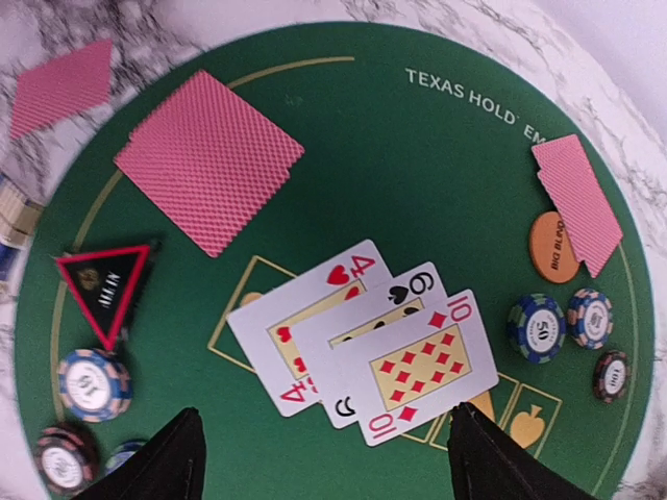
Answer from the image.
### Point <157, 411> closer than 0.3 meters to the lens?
yes

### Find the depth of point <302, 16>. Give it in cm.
Its depth is about 21.9 centimeters.

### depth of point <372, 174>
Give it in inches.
I'd estimate 8.0 inches.

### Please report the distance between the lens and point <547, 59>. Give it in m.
The camera is 0.246 meters from point <547, 59>.

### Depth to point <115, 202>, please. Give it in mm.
I'd say 181 millimeters.

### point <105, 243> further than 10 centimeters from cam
yes

